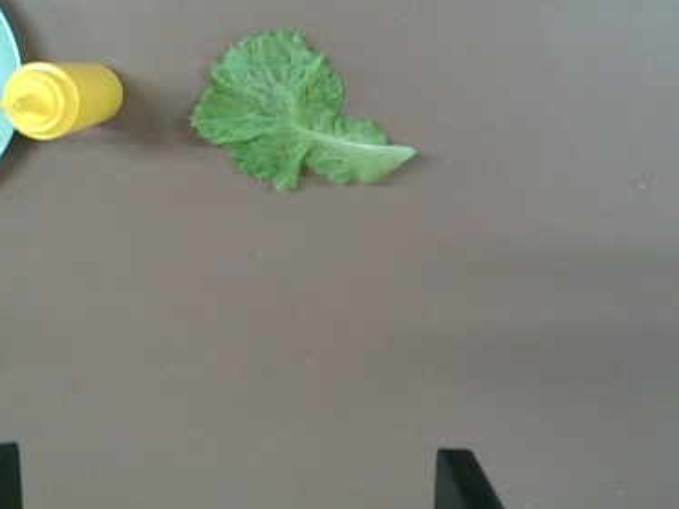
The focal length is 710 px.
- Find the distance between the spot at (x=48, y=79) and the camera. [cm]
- roughly 41.1 centimeters
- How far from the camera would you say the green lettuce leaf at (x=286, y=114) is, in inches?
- roughly 21.7 inches
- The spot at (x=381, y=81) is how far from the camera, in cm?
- roughly 57.0 centimeters
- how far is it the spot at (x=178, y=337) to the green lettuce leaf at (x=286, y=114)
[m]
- roughly 0.217 meters
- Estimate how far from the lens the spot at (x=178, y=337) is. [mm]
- roughly 614 millimeters
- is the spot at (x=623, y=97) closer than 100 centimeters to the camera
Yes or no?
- yes
